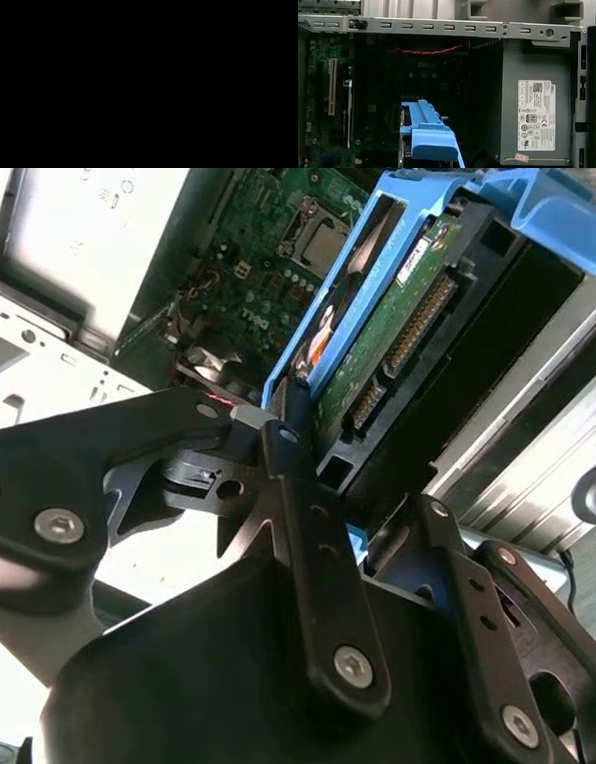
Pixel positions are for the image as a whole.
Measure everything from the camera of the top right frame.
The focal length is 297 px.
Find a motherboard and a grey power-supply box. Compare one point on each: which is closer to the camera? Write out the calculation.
Motherboard: pixel (365, 103), depth: about 45.4 cm
Grey power-supply box: pixel (536, 103), depth: about 32.5 cm
Comparison: 32.5 < 45.4
Closer to the camera: grey power-supply box
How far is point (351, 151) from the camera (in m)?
0.45
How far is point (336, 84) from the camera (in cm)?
44.3
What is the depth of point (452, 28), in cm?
30.8
